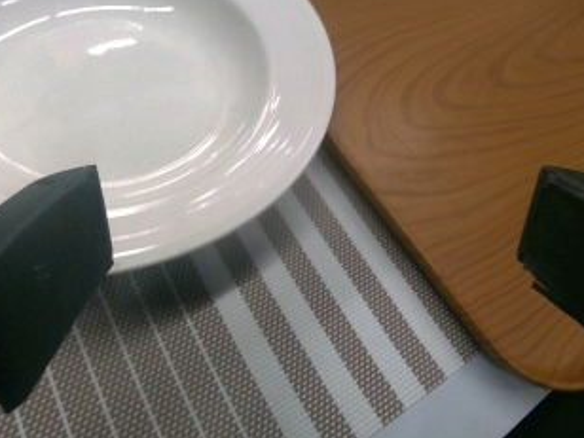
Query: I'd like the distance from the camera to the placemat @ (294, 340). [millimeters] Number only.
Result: 165
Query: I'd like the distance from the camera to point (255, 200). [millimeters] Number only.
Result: 155
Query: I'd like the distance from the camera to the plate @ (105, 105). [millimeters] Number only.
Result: 196
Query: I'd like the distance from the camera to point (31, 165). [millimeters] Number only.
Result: 176
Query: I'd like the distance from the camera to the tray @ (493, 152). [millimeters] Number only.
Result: 224
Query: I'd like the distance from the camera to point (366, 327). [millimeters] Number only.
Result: 172
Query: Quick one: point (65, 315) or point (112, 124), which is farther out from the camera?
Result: point (112, 124)
